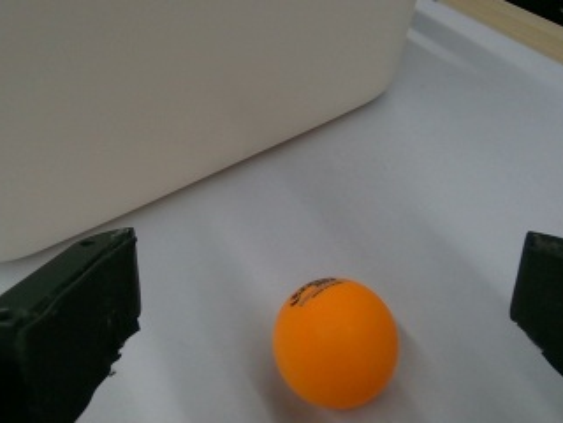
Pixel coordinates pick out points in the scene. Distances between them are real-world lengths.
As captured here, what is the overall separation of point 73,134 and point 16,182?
26 mm

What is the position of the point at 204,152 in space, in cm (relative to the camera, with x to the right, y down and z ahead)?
(-3.4, -2.7, 17.3)

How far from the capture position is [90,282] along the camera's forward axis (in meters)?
0.06

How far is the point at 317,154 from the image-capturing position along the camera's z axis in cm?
20.5

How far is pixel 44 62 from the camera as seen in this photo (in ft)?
0.37

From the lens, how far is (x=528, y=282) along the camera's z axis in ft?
0.27

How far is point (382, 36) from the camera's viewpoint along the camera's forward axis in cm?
18.3

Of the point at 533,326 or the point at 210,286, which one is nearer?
the point at 533,326

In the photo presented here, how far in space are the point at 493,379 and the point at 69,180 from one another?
0.17 m

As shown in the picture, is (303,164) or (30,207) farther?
(303,164)

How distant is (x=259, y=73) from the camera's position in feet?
0.52

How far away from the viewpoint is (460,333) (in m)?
0.14

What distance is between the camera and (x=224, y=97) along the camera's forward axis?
156 millimetres

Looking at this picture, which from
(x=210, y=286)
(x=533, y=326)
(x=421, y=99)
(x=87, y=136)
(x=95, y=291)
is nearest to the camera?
(x=95, y=291)

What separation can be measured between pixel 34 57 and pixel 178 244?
0.292ft

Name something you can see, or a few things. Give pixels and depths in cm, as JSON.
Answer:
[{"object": "orange ping-pong ball", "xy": [336, 344], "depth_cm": 10.9}]

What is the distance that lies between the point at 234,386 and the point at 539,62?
0.913 feet

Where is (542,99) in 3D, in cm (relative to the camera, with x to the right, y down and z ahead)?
(16.0, -6.8, 23.0)
